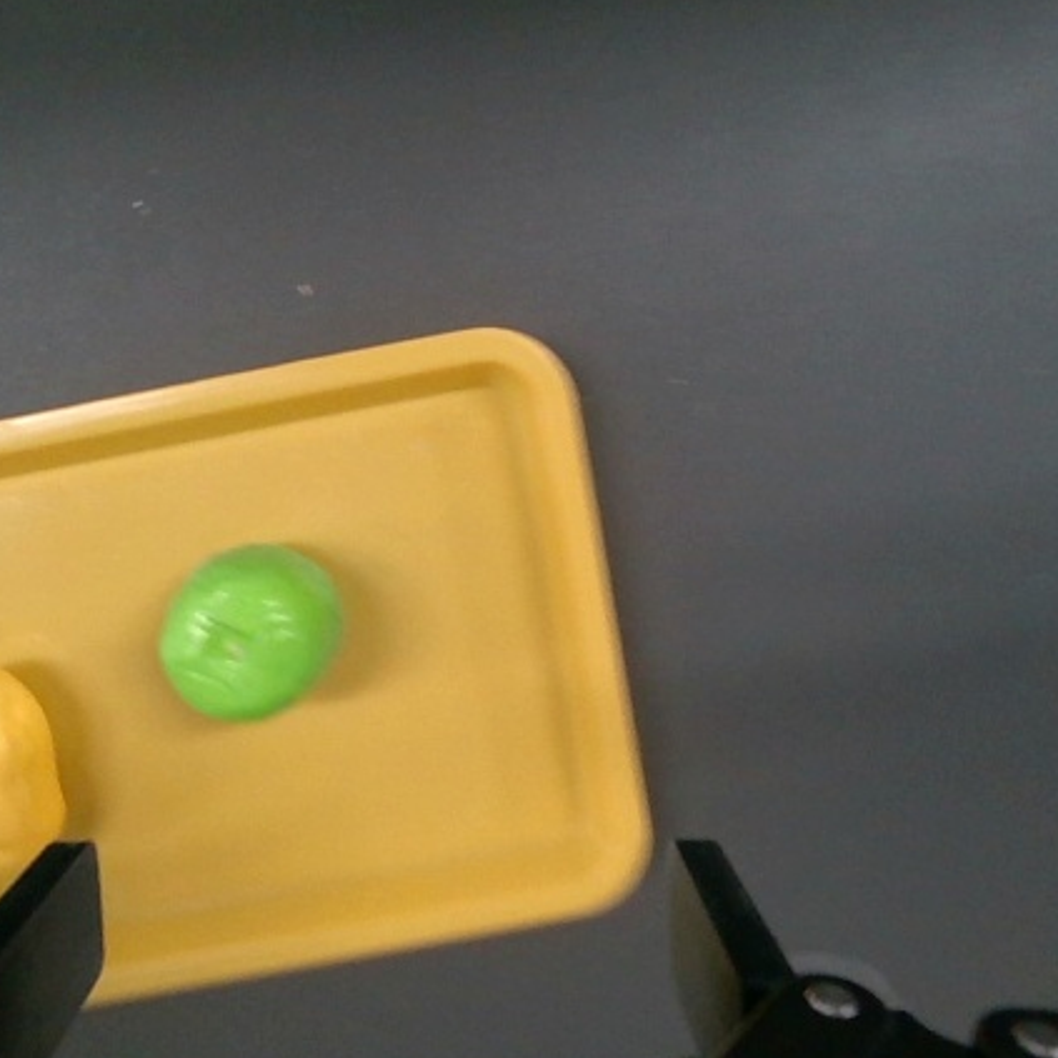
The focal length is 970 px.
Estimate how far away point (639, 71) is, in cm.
41.4
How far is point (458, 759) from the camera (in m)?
0.447
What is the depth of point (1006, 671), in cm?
44.9
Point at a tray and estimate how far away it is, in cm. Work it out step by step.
Position in the image: (448, 794)
Edge pixels: (177, 387), (287, 967)
Size in pixels = √((287 − 177)² + (967 − 387)²) = 590 px
Actual size ≈ 26.0 cm
Distance from the camera = focal length × actual size ÷ size in pixels = 970 × 26.0 ÷ 590 = 42.7 cm
